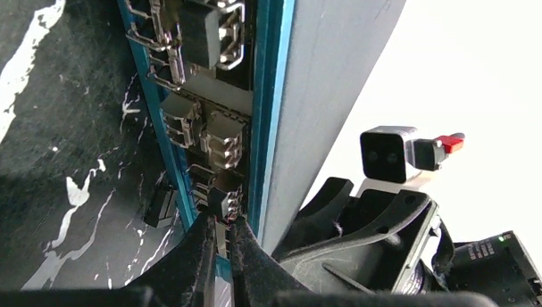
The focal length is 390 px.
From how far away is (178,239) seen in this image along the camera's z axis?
0.638 feet

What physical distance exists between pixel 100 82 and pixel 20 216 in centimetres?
3.8

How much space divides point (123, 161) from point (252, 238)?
0.05 metres

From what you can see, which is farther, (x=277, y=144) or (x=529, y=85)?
(x=529, y=85)

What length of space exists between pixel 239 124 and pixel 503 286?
27.7cm

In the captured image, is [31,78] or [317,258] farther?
[317,258]

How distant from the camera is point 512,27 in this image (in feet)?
1.83

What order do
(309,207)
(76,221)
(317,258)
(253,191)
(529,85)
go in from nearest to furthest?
(76,221) → (253,191) → (317,258) → (309,207) → (529,85)

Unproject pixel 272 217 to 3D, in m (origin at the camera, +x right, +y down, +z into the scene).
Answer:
(0.000, 0.028, 0.170)

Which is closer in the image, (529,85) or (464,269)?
(464,269)

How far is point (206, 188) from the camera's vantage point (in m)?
0.14

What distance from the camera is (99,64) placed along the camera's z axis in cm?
9.1

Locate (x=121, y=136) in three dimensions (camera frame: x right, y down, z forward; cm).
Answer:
(-4.5, -0.5, 11.1)

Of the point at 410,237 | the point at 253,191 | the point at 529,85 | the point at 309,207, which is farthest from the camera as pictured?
the point at 529,85

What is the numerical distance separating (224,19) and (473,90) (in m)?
0.70

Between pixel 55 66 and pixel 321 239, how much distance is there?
235 millimetres

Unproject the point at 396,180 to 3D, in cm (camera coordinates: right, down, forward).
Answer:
(9.9, 2.2, 32.0)

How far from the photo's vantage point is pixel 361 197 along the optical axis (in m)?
0.31

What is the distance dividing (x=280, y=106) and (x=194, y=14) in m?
0.04

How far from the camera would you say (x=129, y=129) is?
114mm

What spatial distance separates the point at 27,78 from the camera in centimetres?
7.3

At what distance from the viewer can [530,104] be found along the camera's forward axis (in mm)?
673

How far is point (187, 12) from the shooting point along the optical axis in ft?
0.24
